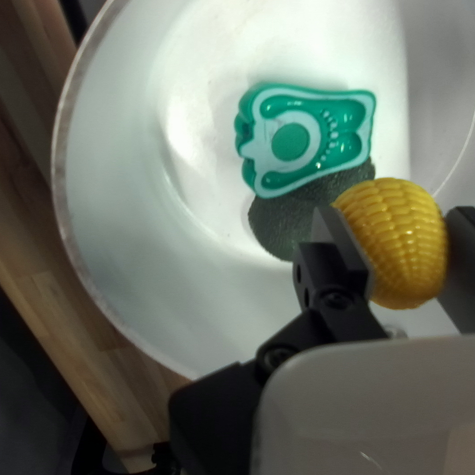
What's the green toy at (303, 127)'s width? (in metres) 0.060
